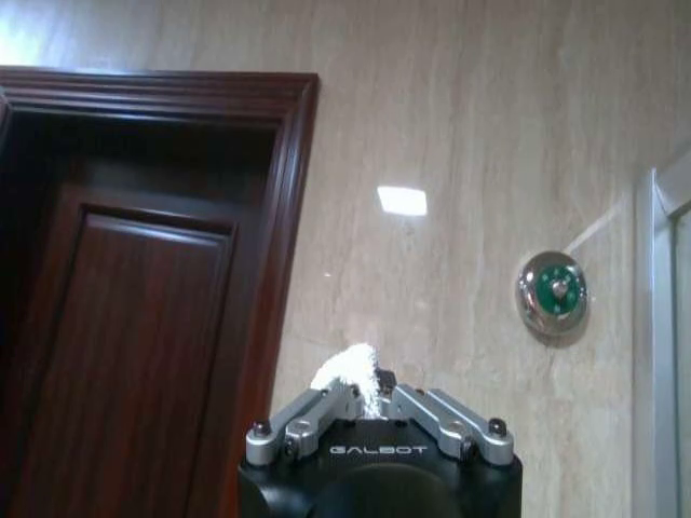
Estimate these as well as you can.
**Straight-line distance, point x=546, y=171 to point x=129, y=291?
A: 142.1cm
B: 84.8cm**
B

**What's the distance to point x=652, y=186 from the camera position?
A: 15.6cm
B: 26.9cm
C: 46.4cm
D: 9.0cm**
C

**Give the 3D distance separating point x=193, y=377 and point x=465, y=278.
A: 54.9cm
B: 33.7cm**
A

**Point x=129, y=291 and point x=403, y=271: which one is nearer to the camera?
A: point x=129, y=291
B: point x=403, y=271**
B

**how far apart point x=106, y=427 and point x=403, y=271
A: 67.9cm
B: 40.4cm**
A

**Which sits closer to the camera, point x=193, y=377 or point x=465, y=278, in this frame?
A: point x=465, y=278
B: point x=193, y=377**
A

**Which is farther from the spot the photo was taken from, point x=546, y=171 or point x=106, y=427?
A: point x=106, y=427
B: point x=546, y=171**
A

